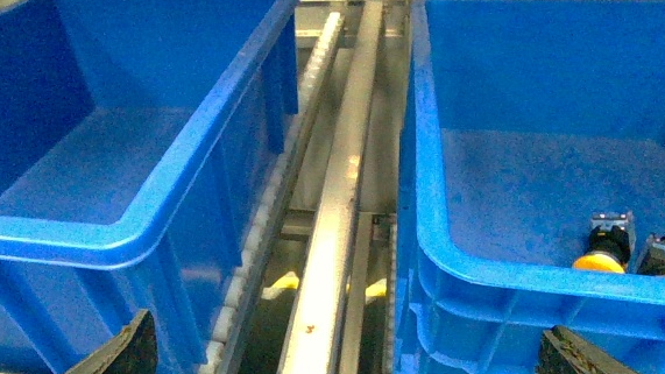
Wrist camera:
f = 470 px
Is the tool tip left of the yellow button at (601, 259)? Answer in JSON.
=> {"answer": true}
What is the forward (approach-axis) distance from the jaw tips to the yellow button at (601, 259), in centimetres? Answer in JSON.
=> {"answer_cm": 25.9}
